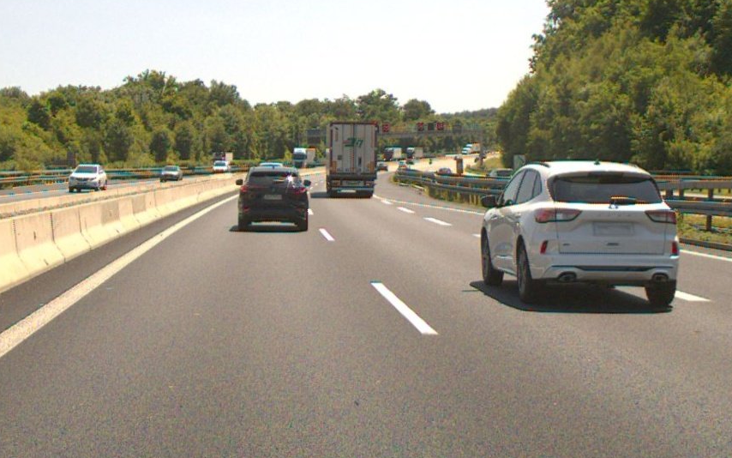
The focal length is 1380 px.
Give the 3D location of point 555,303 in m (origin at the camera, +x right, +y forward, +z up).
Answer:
(2.06, 15.39, -0.77)

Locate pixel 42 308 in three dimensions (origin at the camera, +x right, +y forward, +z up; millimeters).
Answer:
(-3529, 14963, -830)

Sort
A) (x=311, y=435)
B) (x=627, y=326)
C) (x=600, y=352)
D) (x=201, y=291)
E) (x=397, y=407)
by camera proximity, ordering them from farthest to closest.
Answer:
1. (x=201, y=291)
2. (x=627, y=326)
3. (x=600, y=352)
4. (x=397, y=407)
5. (x=311, y=435)

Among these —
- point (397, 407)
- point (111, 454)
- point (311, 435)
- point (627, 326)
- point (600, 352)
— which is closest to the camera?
point (111, 454)

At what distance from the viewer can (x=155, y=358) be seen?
11.5 meters

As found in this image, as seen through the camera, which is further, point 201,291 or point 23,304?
point 201,291

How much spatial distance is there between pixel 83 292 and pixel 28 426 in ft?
28.9

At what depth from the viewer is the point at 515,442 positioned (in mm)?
8006

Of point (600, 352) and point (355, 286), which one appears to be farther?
point (355, 286)

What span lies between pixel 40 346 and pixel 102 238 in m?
16.1

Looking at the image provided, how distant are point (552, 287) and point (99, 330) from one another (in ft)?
16.8

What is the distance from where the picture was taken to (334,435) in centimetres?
803

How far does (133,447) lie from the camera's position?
7680 mm

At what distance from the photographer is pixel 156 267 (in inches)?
850

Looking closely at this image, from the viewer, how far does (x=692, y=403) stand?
949cm

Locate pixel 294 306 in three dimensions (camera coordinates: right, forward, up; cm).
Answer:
(-82, 1586, -84)

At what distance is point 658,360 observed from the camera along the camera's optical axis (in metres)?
11.6

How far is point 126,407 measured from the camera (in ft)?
28.8

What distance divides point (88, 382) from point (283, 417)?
1.87m

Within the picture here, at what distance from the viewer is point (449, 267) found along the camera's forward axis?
2249 cm

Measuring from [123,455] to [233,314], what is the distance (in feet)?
24.7

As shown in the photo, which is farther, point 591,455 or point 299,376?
point 299,376

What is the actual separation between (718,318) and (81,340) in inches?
279
